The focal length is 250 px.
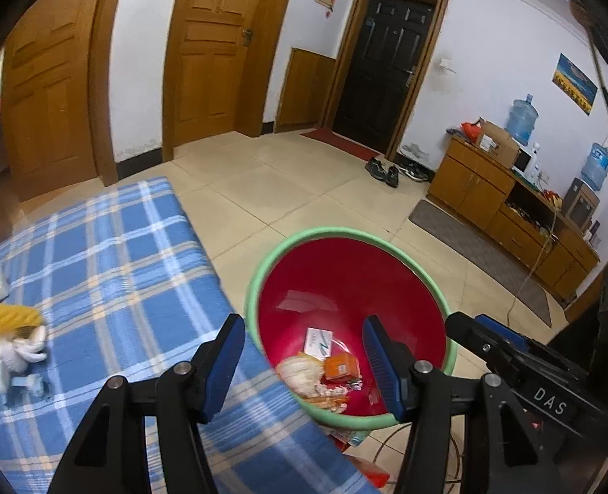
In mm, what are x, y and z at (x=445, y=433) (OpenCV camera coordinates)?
(37, 48, 42)

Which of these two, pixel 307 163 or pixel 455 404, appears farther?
pixel 307 163

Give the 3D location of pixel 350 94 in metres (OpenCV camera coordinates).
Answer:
(0.516, -1.715, 2.379)

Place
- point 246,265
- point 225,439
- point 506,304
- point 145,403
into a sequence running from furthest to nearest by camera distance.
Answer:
point 506,304 > point 246,265 > point 225,439 > point 145,403

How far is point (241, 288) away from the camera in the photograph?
87.7 centimetres

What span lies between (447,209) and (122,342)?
6.874ft

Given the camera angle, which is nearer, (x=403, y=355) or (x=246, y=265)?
(x=403, y=355)

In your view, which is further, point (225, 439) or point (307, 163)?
point (307, 163)

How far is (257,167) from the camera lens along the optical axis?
160.1 centimetres

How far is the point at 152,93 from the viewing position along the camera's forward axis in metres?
1.07

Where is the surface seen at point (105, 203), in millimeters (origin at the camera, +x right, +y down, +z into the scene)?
(-267, -62, 251)

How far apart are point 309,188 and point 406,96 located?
161.5 centimetres

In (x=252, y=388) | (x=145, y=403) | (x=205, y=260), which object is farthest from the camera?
(x=205, y=260)

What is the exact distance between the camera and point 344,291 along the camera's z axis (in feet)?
1.31

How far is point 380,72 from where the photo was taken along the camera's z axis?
2054 mm

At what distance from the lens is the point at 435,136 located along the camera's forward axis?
1.96 m

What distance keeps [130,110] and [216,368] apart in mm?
1605

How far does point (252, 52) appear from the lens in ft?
5.19

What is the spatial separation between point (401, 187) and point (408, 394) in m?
2.05

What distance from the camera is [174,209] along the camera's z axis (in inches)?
10.61

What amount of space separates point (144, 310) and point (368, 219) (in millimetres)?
1347

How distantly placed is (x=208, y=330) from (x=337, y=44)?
115.46 inches

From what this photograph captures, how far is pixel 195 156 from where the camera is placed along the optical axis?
62.55 inches
